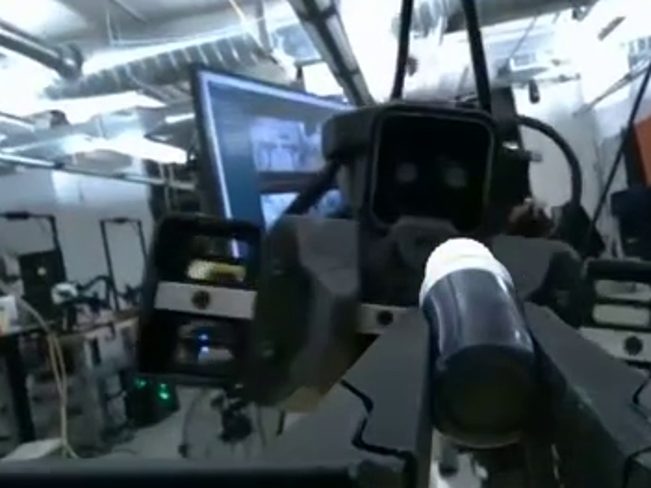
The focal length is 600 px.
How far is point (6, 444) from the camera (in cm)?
398.0
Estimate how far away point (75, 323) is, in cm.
431.6
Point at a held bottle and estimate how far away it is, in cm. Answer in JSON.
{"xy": [473, 334], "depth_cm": 8.8}
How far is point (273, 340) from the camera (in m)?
0.179
